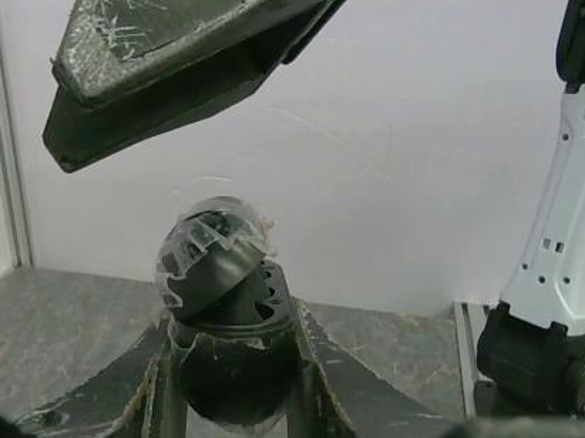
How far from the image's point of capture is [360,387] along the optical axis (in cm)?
9.1

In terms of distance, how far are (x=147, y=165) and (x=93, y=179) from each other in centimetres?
10.3

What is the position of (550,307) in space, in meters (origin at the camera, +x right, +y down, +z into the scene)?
(0.205, 0.072, 0.459)

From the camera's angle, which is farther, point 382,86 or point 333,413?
point 382,86

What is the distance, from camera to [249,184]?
32.69 inches

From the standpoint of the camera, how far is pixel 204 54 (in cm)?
13.3

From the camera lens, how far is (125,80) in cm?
11.9

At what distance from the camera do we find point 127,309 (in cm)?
78.3

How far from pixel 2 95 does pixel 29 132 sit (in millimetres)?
69

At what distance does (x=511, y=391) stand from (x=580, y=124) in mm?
231

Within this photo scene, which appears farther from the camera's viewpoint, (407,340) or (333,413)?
(407,340)

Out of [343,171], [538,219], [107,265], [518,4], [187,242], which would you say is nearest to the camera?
[187,242]

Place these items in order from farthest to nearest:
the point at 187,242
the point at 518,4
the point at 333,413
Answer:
the point at 518,4 > the point at 187,242 > the point at 333,413

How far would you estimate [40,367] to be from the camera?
0.637 metres

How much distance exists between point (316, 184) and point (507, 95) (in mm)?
270

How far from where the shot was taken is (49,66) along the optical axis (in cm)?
84.1

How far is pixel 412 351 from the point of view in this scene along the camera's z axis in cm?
70.8

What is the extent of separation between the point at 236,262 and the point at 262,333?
16 mm

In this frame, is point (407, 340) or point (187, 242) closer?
point (187, 242)

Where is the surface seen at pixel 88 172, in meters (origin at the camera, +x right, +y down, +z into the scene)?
(-0.329, -0.075, 0.881)

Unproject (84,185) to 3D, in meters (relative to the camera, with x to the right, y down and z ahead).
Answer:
(-0.340, -0.055, 0.890)

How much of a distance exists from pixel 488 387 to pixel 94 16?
0.609 m

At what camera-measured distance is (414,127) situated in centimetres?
76.3
